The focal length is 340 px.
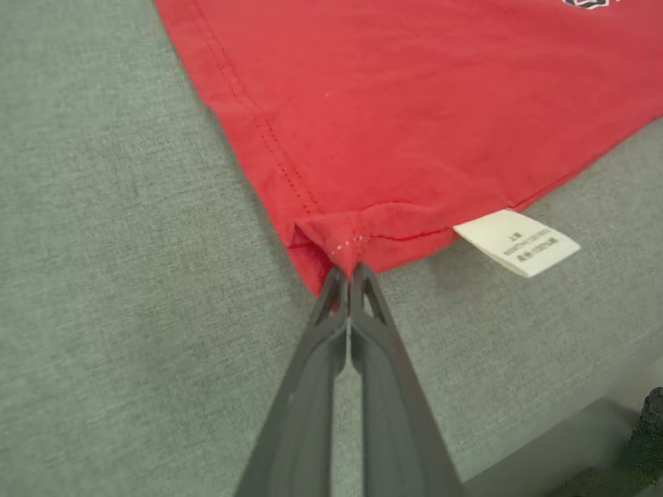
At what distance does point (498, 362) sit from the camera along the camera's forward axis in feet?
0.427

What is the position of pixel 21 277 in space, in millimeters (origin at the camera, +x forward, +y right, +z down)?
(109, -100, 9)

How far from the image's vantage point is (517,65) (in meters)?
0.162

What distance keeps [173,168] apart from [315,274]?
6.5 cm

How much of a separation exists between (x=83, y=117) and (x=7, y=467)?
4.64 inches

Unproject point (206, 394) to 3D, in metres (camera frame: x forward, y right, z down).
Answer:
(0.109, -0.039, 0.046)

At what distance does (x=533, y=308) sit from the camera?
0.451 ft

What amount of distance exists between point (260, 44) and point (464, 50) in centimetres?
9.9

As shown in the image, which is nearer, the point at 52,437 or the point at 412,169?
the point at 52,437

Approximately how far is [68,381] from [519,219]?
167mm

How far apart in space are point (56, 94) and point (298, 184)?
101 millimetres

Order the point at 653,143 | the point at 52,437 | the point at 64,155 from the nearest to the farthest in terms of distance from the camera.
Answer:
1. the point at 52,437
2. the point at 64,155
3. the point at 653,143

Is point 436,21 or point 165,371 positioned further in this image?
point 436,21

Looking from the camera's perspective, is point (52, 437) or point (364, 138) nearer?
point (52, 437)

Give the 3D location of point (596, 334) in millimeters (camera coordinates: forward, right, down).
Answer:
(147, 119, 39)

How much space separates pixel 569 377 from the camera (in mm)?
142

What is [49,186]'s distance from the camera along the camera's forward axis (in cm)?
11.8

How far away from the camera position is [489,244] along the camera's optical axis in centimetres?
12.2

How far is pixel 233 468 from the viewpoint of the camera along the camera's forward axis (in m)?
0.107

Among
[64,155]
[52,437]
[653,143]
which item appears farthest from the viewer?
[653,143]

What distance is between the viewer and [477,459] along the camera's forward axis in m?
0.125

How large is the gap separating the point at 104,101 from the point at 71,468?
127 mm

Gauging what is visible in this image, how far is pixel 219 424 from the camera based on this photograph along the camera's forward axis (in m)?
0.108
